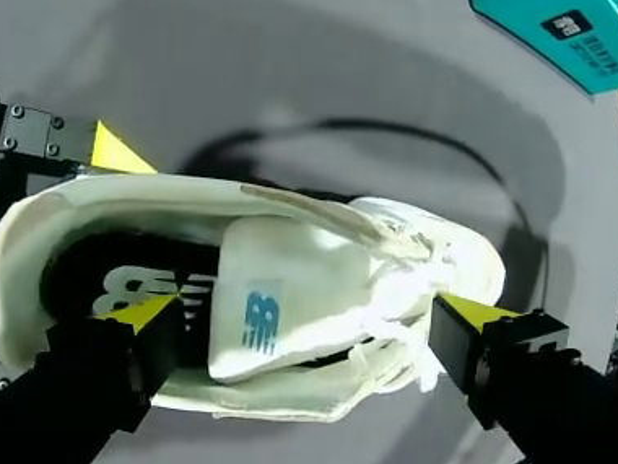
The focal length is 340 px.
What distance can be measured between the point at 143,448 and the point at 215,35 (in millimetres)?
275

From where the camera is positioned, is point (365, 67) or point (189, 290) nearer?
point (189, 290)

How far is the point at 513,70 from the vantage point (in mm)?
305

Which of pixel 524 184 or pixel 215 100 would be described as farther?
pixel 524 184

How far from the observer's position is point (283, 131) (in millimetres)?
206

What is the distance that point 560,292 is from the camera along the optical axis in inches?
14.52

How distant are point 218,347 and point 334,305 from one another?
0.048 metres

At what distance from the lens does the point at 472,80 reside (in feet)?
0.903

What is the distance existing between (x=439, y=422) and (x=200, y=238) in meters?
0.288

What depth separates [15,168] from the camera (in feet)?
0.464

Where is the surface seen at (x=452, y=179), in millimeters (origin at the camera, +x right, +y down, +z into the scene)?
(119, -40, 266)

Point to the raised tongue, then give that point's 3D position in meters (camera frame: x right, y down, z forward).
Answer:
(277,315), at (-0.011, 0.031, 0.124)

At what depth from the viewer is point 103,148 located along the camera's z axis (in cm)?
12.9

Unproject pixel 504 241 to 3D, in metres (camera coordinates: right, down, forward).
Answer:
(0.192, 0.016, 0.302)

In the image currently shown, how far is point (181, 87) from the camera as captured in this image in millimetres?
179

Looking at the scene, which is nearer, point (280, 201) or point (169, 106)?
point (280, 201)

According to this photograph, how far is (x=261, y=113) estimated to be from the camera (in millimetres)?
200

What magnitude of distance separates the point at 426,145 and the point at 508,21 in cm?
20.7
